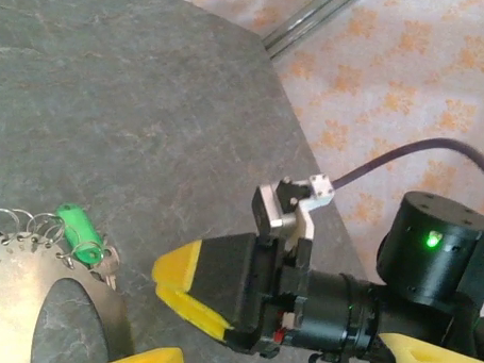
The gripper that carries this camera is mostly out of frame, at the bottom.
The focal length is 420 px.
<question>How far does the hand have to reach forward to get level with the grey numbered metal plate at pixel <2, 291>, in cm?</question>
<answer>12.7 centimeters.</answer>
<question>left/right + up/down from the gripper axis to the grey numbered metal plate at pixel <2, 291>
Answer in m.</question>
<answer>Left by 0.163 meters / down by 0.083 meters.</answer>
